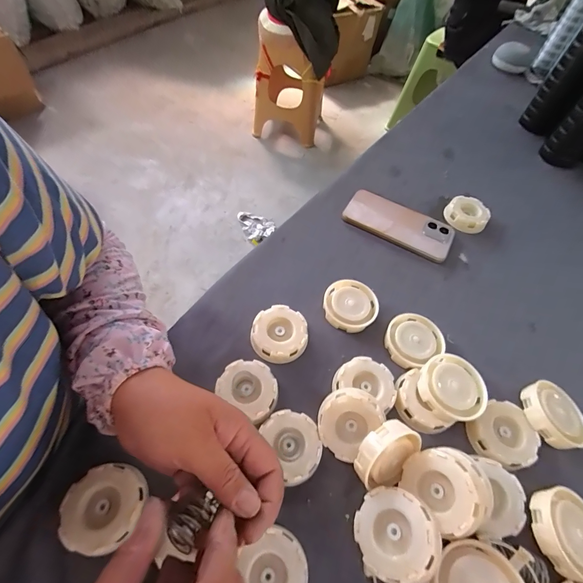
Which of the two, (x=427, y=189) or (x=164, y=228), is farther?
(x=164, y=228)

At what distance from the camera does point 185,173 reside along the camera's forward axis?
1.598 meters

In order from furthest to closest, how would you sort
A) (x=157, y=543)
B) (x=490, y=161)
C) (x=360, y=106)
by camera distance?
(x=360, y=106)
(x=490, y=161)
(x=157, y=543)

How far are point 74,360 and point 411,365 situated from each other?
0.339 m

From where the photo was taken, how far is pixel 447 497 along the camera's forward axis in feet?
0.936

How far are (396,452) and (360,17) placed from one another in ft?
7.091

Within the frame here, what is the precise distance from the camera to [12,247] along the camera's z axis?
22.9cm

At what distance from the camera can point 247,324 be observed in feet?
1.325

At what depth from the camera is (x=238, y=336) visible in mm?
392

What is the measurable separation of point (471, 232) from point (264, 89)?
1403mm

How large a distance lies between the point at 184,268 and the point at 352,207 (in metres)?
0.896

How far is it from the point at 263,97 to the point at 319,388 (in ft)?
5.348

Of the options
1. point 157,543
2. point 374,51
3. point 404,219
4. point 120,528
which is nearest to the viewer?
point 157,543

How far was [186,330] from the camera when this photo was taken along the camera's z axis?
1.285 feet

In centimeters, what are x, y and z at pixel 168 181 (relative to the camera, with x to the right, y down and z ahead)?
(-58.4, -52.3, 154.8)

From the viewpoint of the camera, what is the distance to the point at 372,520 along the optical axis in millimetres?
279

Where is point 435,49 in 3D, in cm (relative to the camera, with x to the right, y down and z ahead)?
(68.4, -114.7, 154.3)

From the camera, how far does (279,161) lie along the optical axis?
67.07 inches

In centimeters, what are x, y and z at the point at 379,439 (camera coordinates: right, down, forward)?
(7.9, 13.3, 29.3)

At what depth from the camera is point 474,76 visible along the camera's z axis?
868 mm

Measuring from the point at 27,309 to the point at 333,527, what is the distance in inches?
12.46

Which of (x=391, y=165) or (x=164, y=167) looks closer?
(x=391, y=165)

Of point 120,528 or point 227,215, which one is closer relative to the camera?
point 120,528
